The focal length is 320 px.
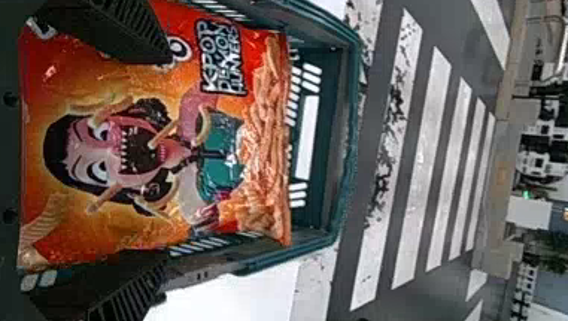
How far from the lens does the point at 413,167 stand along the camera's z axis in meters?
2.87

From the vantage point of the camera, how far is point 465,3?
3.34m

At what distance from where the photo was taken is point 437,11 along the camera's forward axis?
277.7 cm

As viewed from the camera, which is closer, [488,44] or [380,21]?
[380,21]

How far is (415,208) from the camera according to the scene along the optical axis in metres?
3.06

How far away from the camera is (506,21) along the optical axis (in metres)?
4.88

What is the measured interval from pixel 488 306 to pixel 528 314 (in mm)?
5988

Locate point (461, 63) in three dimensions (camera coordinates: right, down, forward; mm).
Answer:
(1957, -1070, 3480)

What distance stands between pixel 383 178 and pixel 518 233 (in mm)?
8168

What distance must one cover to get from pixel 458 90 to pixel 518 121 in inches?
108.07

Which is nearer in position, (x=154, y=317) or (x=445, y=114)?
(x=154, y=317)

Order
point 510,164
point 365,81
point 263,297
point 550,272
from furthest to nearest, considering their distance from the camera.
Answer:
point 550,272, point 510,164, point 365,81, point 263,297

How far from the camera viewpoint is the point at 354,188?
2.16 metres

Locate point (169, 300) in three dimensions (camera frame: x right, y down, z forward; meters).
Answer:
(-0.131, 0.161, 0.373)

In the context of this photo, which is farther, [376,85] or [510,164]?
[510,164]

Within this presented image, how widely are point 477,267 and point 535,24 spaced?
15.807 ft

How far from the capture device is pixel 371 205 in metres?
2.39

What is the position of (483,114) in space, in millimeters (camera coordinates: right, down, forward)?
(2911, -674, 4598)

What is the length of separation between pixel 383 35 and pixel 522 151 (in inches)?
278.14

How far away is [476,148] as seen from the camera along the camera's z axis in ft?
14.86

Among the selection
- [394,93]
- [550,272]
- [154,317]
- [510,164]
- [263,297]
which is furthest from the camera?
[550,272]

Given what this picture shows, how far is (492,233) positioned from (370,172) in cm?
499.3

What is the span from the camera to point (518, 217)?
698.4cm
